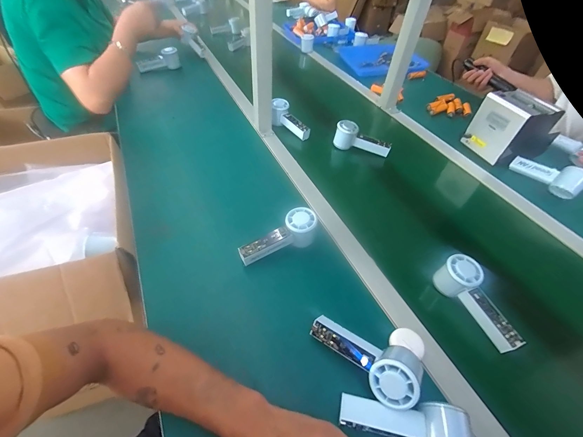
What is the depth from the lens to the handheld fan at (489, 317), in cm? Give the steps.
Opposite edges: (444, 263), (525, 344)
Real size parallel to the image plane ≈ 18.4 cm
Size in pixels = √((525 - 444)² + (344 - 263)²) = 115 px
Focal length ≈ 280 px
Distance = focal length · real size / size in pixels = 280 · 18.4 / 115 = 44.8 cm
